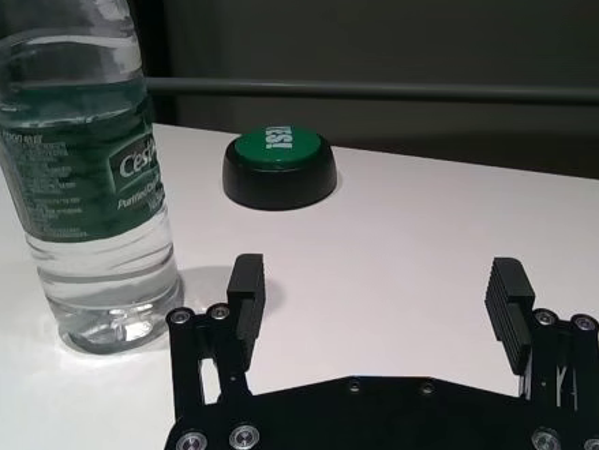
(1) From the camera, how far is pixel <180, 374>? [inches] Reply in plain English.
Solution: Estimated at 5.2 inches.
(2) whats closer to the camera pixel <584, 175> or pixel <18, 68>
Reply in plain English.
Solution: It looks like pixel <18, 68> is nearer.
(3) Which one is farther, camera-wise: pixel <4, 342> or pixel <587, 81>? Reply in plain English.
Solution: Pixel <587, 81> is more distant.
